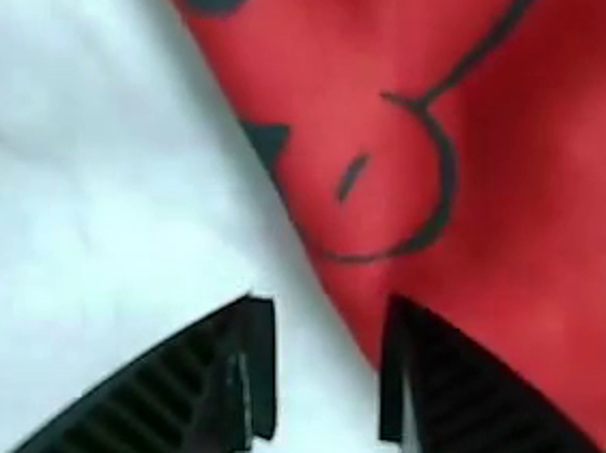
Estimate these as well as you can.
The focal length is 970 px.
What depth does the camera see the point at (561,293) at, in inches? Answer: 6.1 inches
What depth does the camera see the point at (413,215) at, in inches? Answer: 6.1 inches
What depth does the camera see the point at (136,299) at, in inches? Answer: 6.6 inches
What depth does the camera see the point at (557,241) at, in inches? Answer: 6.0 inches
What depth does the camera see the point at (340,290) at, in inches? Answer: 6.2 inches
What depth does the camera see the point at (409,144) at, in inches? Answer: 5.9 inches
